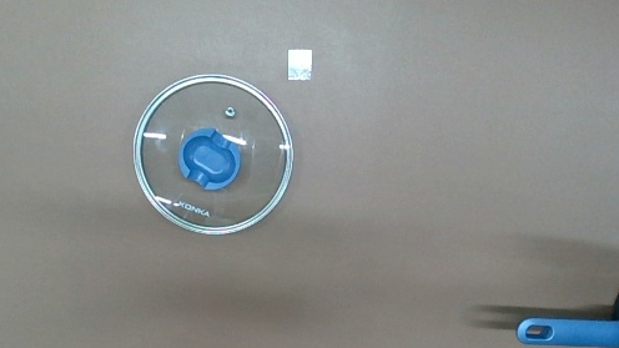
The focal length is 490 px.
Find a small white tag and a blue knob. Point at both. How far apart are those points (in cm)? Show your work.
Small white tag: pixel (301, 59), depth ≈ 51.1 cm
Blue knob: pixel (209, 159), depth ≈ 47.9 cm
Difference across the image ≈ 14.6 cm
Depth difference = 51.1 - 47.9 = 3.2 cm
Total distance = √(difference across the image² + depth difference²) = √(14.6² + 3.2²) = 14.9 cm
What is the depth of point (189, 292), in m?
0.571
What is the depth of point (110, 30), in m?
0.498
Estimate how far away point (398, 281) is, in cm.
57.6
